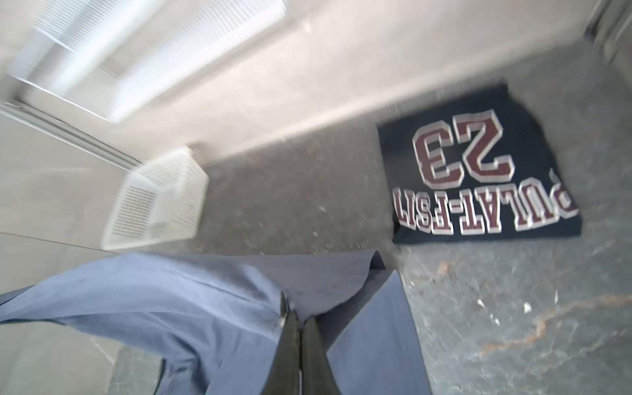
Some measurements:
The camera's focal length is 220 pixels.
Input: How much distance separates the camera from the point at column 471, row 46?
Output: Estimated at 0.40 meters.
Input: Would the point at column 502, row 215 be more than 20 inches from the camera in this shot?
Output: No
